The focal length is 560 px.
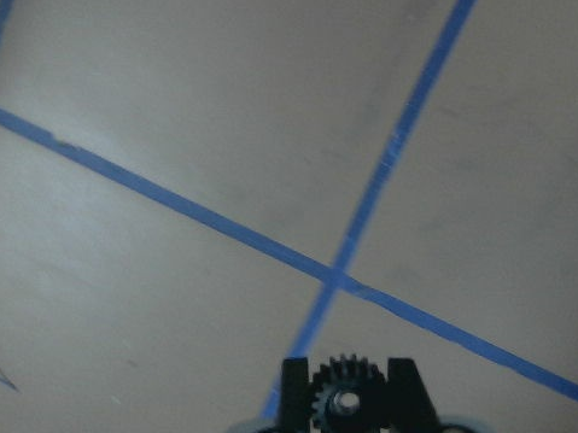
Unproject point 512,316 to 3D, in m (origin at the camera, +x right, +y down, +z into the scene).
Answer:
(0.133, 0.060, 0.333)

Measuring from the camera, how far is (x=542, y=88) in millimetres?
308

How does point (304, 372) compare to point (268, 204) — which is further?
point (268, 204)

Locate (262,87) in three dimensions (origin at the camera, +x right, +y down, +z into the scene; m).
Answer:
(-0.015, -0.074, 0.321)

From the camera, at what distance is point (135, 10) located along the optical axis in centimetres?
31.8

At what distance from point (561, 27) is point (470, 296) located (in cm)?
16.1

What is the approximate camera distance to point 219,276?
0.343m

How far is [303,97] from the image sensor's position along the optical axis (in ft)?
1.049

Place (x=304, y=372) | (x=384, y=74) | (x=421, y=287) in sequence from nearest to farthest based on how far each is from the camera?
1. (x=304, y=372)
2. (x=384, y=74)
3. (x=421, y=287)

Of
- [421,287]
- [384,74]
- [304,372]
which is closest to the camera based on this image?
[304,372]

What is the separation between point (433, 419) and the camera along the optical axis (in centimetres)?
12.4

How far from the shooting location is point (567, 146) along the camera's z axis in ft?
1.026

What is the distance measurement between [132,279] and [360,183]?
15.0 cm

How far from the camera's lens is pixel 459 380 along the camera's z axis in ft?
1.125

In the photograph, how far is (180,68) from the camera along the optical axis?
0.322 meters

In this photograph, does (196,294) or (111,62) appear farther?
(196,294)

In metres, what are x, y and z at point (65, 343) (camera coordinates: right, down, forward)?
(-0.139, 0.079, 0.359)

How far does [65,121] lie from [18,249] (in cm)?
8.5

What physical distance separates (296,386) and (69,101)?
0.835 feet

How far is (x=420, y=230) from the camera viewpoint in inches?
12.92

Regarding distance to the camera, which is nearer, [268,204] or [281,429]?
[281,429]

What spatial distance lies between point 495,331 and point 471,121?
4.97 inches

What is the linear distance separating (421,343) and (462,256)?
0.192 feet
